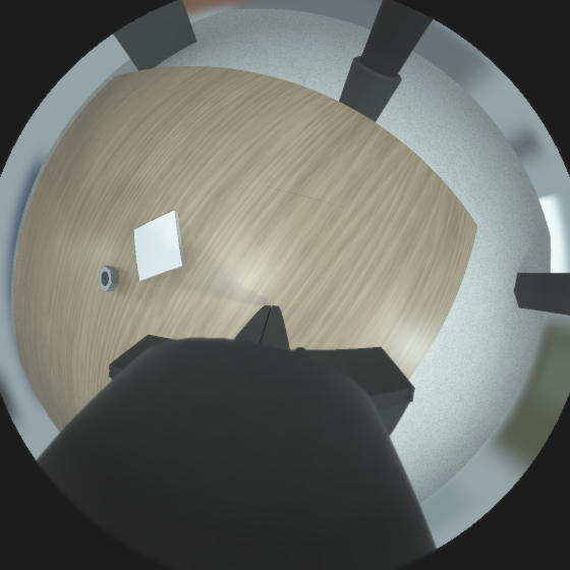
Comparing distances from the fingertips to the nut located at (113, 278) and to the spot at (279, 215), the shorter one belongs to the spot at (279, 215).
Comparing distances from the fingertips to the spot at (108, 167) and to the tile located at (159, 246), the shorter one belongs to the tile located at (159, 246).
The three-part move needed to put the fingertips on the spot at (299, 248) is 0.02 m right, 0.05 m up and 0.02 m forward.
